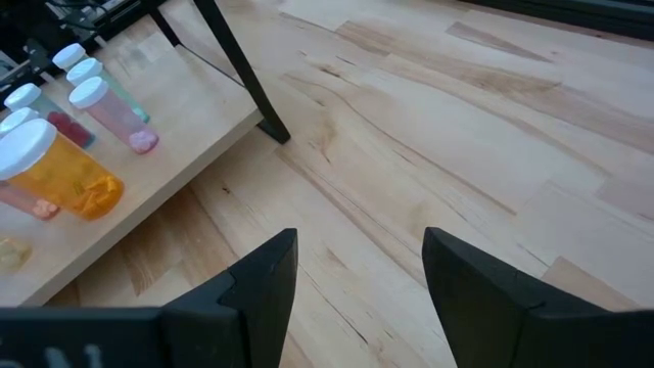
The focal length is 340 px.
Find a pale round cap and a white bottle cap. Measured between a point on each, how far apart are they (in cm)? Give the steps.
Pale round cap: at (87, 70), depth ≈ 25.8 cm
White bottle cap: at (87, 93), depth ≈ 23.5 cm
Difference in the image plane ≈ 3.0 cm
Depth difference = 25.8 - 23.5 = 2.3 cm
Total distance = √(difference in the image plane² + depth difference²) = √(3.0² + 2.3²) = 3.8 cm
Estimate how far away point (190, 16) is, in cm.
53.3
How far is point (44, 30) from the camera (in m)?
0.551
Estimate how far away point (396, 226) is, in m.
0.220
